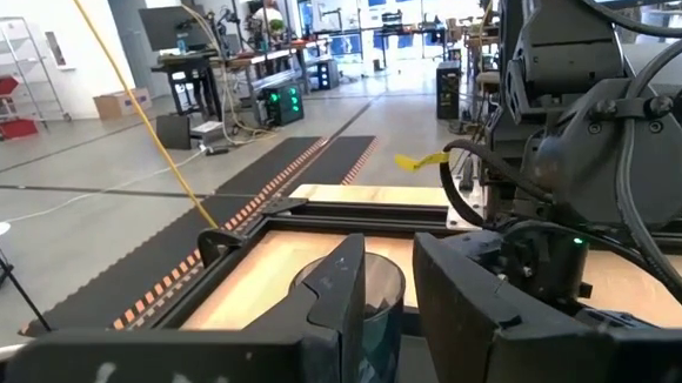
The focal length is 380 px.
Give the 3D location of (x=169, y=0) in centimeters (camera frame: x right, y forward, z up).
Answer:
(-236.3, 529.3, 264.2)

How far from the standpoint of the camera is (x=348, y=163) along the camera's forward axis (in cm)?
316.6

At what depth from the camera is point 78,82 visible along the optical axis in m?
5.792

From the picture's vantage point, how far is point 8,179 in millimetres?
3832

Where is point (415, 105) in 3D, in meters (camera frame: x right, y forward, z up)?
(0.931, 4.711, 1.075)

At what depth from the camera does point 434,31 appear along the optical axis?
15.849 feet

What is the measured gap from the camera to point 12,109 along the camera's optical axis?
5594 mm

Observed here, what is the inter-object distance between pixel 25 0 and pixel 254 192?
516.7 cm

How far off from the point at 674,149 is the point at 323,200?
20.01 inches

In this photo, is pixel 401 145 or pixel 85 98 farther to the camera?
pixel 85 98

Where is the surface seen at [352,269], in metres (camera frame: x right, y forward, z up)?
(0.002, 0.081, -0.017)

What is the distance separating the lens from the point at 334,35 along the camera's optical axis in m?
5.213

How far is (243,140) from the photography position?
4.152 metres

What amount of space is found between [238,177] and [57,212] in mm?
1375

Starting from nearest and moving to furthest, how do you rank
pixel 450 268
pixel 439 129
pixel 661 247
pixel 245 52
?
pixel 450 268
pixel 661 247
pixel 439 129
pixel 245 52

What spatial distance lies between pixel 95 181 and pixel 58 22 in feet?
11.601

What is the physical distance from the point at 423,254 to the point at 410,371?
291 mm

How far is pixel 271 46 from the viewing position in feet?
15.799

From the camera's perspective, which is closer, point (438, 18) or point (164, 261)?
point (164, 261)

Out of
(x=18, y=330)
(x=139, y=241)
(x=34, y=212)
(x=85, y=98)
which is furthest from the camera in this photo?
(x=85, y=98)

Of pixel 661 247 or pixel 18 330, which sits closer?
pixel 661 247

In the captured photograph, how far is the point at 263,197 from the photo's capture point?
2.753 metres

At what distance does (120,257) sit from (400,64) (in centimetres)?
436.0
